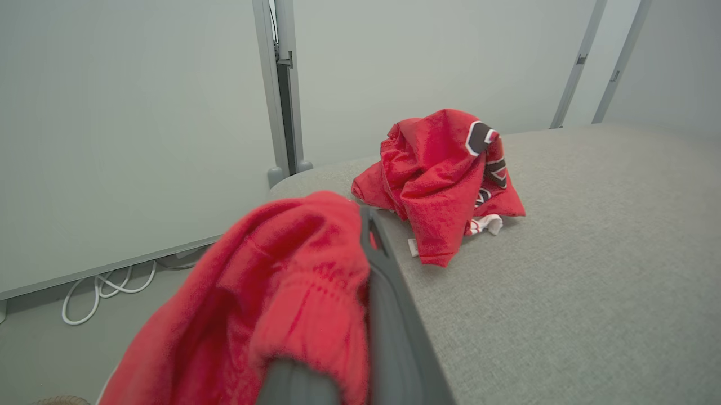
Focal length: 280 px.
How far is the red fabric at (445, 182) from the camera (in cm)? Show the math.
True size ≈ 10.0 cm
Edge pixels: (409, 219), (497, 132)
Size in the image = √((497 - 409)² + (219 - 132)²) = 124 px
Depth = focal length × true size / size in the image = 280 × 10.0 / 124 = 22.6 cm
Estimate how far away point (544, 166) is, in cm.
40.6
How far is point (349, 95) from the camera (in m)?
0.677
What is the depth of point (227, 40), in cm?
51.2
